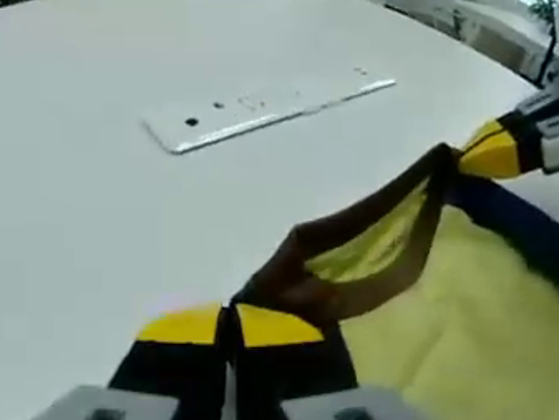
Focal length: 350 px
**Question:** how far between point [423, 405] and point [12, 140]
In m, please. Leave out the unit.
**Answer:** 0.314

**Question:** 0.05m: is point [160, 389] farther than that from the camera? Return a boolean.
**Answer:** True

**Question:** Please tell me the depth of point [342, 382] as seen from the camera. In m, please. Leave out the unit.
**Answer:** 0.075

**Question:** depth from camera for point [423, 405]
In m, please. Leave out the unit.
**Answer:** 0.131

